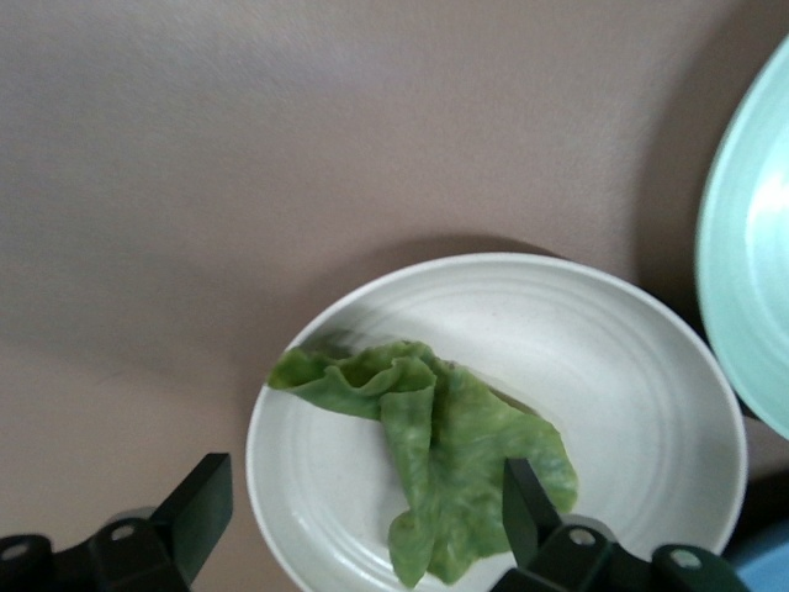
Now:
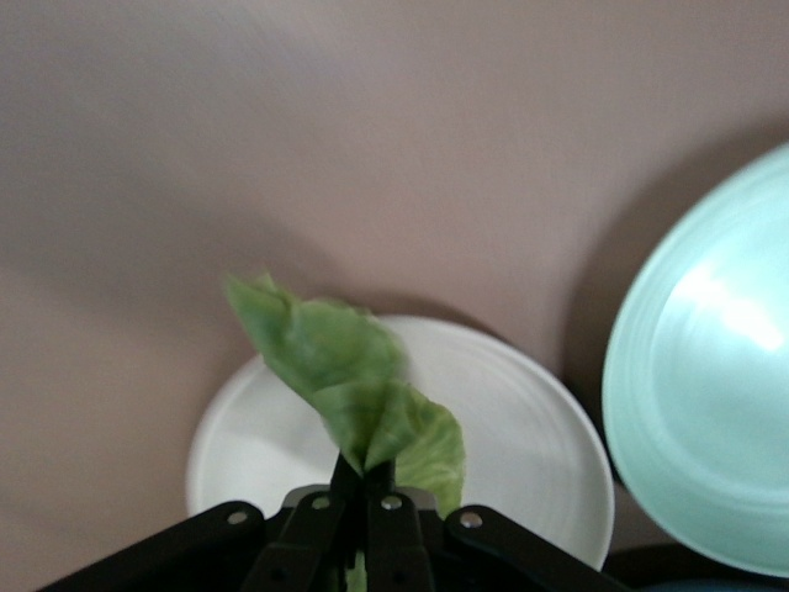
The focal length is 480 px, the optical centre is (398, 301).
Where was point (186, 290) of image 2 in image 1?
[193, 277]
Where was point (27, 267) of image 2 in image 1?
[21, 285]
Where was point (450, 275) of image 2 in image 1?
[487, 197]
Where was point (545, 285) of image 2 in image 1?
[603, 186]
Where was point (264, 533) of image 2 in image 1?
on the gripper
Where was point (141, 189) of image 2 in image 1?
[118, 171]
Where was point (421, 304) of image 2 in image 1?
[458, 239]
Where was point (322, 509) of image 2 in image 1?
on the gripper
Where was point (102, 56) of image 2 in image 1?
[39, 22]
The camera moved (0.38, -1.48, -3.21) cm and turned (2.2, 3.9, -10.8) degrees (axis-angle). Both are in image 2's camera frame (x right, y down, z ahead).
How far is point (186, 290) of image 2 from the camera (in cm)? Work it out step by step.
In image 1: (193, 277)
Lens distortion: small
Without the rotation = (193, 277) rotated by (-2.2, -3.9, 10.8) degrees = (161, 253)
Shift in y = 253 − 290 = -37 px
Pixels from centre = 253 − 301 = -48 px
Depth = (focal length × move down − pixels from centre × move ahead) / shift = (480 × (-1.48) − (-48) × (-3.21)) / (-37) = (-710.4 − 154.08) / (-37) = -864.48 / (-37) = 23.4 cm
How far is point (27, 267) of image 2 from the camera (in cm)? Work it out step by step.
In image 1: (21, 285)
Lens distortion: small
Without the rotation = (21, 285) rotated by (-2.2, -3.9, 10.8) degrees = (-25, 226)
Shift in x = -25 − 27 = -52 px
Pixels from centre = -25 − 398 = -423 px
Depth = (focal length × move right − pixels from centre × move ahead) / shift = (480 × 0.38 − (-423) × (-3.21)) / (-52) = (182.4 − 1357.83) / (-52) = -1175.43 / (-52) = 22.6 cm
